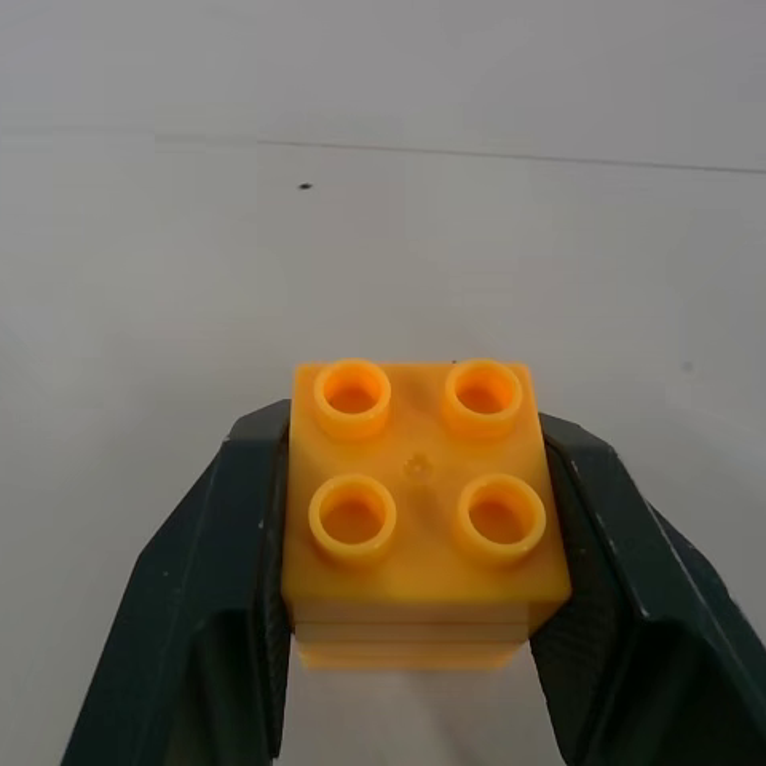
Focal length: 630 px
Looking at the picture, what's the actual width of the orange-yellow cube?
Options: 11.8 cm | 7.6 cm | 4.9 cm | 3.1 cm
3.1 cm

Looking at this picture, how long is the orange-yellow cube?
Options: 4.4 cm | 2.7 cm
4.4 cm

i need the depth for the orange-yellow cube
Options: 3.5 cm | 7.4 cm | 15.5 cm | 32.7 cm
7.4 cm

